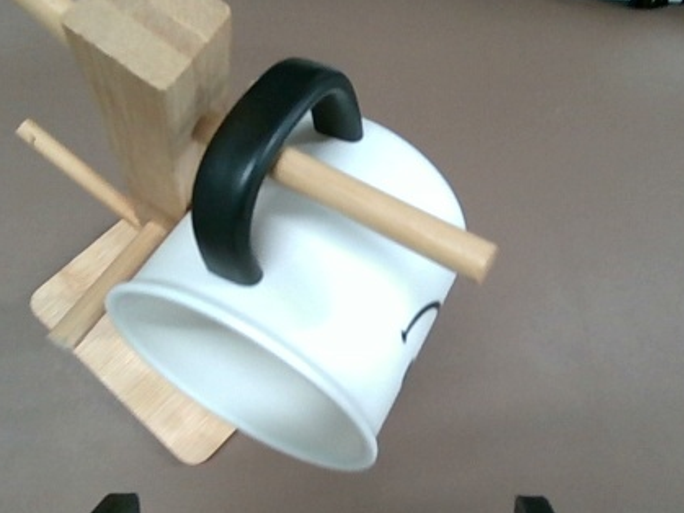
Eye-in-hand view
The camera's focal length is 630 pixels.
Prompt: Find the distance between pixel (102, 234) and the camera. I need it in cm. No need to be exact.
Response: 46cm

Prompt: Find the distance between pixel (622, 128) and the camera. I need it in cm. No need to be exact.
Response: 56cm

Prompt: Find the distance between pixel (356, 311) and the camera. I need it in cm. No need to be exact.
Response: 17cm

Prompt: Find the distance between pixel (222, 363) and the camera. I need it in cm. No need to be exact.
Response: 23cm

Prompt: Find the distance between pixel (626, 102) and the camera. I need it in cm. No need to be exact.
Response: 57cm

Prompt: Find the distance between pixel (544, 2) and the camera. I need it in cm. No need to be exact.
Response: 58cm

